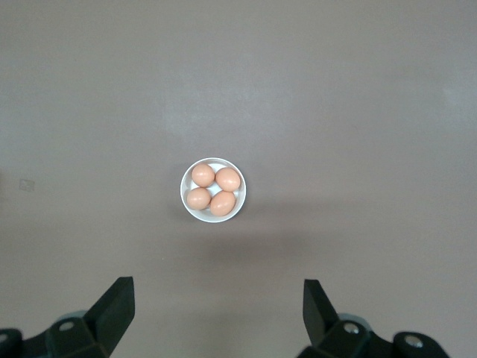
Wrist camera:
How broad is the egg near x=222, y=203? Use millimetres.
45 mm
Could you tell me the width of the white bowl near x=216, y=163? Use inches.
4.7 in
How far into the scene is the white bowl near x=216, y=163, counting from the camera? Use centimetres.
54.8 cm
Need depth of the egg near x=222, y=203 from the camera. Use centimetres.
52.0 cm
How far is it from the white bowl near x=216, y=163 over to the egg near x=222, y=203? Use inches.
3.1 in
